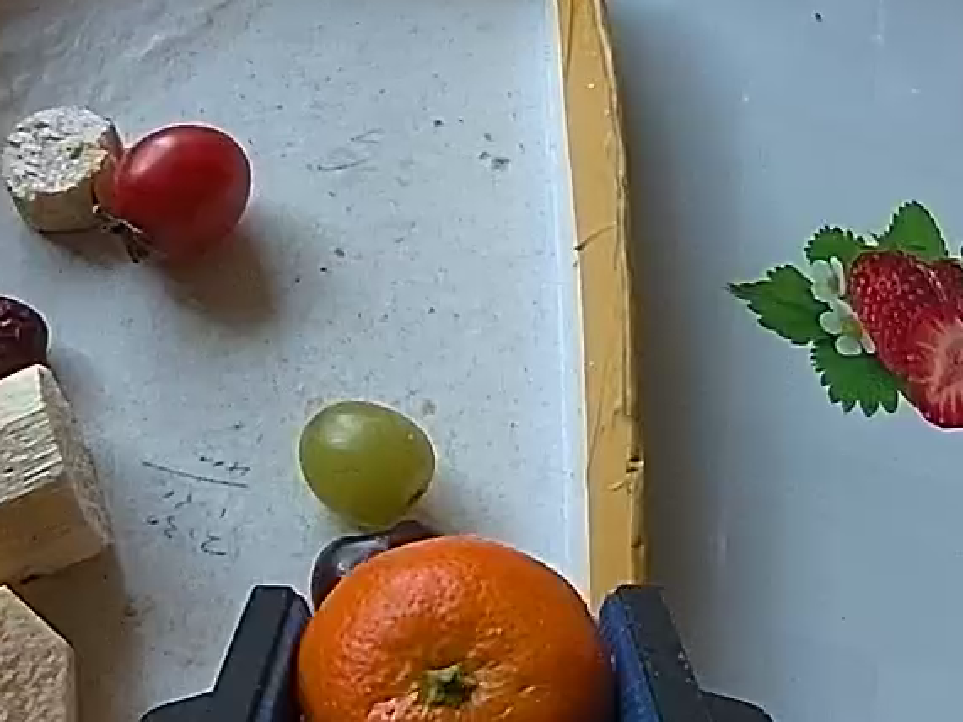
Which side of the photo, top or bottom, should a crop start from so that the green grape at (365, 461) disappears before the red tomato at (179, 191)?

bottom

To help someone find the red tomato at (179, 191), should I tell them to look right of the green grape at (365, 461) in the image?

no

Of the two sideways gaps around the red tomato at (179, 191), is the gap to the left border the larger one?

no

